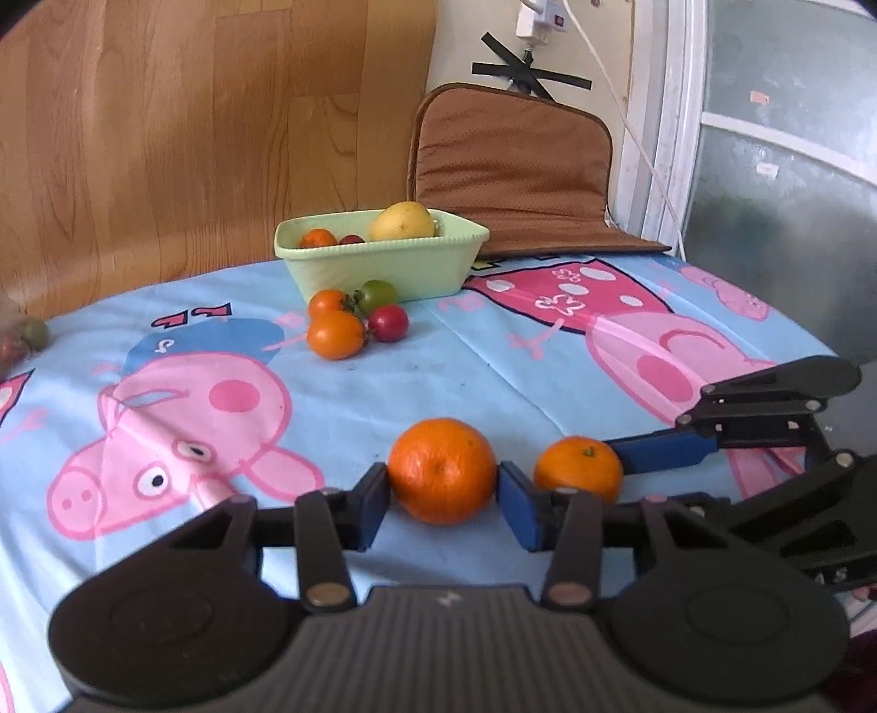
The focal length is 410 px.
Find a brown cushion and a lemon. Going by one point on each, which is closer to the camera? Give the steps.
Brown cushion: pixel (515, 175), depth ≈ 55.0 cm
Lemon: pixel (403, 220), depth ≈ 36.9 cm
Comparison: 36.9 < 55.0
Answer: lemon
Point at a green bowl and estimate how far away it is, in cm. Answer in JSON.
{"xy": [383, 263], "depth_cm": 28.6}
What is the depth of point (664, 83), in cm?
52.6
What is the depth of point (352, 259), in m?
0.275
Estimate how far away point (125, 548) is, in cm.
12.0
